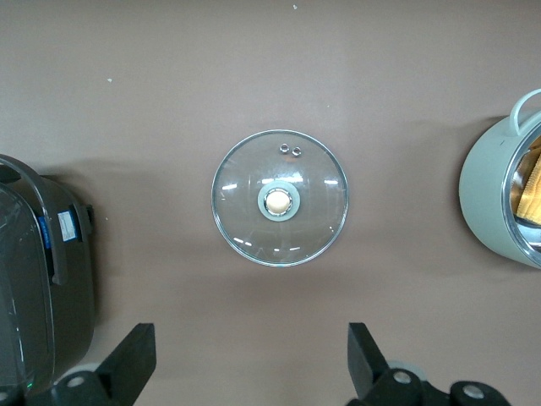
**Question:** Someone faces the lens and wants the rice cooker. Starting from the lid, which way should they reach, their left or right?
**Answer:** right

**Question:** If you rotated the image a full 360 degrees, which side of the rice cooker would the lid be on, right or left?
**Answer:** right

